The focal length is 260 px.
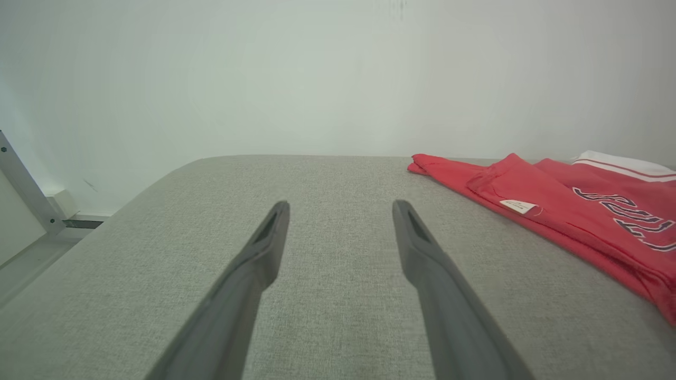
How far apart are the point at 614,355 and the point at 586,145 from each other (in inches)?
24.59

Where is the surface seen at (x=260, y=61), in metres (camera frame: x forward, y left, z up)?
(0.542, 0.167, 0.301)

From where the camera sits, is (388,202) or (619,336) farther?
(388,202)

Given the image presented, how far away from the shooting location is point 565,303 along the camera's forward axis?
0.201 m

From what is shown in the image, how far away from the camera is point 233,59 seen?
543 mm

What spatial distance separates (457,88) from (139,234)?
618mm

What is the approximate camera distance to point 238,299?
0.224ft

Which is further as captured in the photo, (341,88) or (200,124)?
(200,124)

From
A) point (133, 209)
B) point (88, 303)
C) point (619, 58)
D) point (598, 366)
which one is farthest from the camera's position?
point (619, 58)

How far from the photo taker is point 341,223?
284 millimetres

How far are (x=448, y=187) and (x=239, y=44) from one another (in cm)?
50.6

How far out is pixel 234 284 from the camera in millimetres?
71

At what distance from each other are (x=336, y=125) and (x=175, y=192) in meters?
0.367

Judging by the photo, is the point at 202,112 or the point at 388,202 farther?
the point at 202,112

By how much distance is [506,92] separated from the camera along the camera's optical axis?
54.4 centimetres

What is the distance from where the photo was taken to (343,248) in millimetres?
254

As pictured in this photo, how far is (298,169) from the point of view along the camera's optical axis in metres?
0.406

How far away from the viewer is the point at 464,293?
0.235ft

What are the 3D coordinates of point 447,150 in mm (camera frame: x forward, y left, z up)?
(617, -261, 125)

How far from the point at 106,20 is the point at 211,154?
1.140ft

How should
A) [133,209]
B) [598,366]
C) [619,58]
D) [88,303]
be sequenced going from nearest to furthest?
1. [598,366]
2. [88,303]
3. [133,209]
4. [619,58]

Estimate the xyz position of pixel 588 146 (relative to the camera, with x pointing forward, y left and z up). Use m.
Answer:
(0.589, -0.597, 0.132)

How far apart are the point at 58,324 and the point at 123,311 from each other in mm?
56
